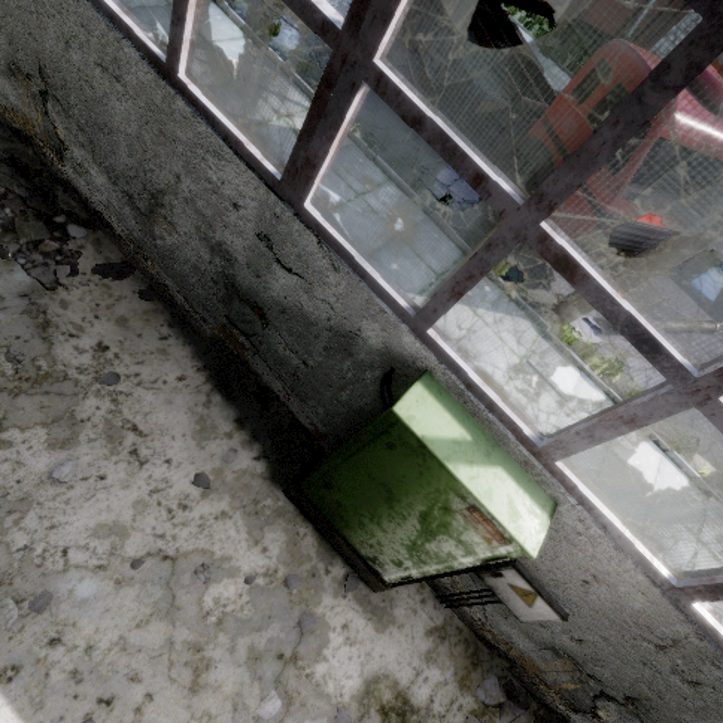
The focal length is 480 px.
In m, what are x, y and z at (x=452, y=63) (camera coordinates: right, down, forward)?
(1.98, -6.49, 9.72)

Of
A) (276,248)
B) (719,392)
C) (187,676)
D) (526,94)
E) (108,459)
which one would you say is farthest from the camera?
(526,94)

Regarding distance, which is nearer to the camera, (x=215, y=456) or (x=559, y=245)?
(x=559, y=245)

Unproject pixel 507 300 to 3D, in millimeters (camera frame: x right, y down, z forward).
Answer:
(2693, -1158, 8584)

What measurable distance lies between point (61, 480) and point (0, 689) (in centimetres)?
148

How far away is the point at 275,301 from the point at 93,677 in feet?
10.8

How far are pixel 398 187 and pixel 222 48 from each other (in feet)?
13.5

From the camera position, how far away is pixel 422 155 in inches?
374

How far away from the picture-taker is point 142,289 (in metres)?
5.58

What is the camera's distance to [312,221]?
3527mm

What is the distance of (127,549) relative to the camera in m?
4.50

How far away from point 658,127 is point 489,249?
5.24 m

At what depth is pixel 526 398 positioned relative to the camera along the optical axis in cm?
761

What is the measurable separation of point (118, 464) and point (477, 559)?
11.1 feet

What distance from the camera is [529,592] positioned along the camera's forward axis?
14.1 ft

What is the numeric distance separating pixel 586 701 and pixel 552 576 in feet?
5.77

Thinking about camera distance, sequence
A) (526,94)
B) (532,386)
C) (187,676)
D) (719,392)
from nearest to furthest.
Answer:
(719,392) → (187,676) → (532,386) → (526,94)

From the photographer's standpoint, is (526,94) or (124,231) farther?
(526,94)

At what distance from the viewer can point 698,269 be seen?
42.3 feet

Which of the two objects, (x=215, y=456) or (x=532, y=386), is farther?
(x=532, y=386)

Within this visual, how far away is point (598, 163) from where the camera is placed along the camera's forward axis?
2.15 meters

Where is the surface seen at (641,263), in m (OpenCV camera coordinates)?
(4.52, -1.61, 7.40)

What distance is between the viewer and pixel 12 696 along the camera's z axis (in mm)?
3839
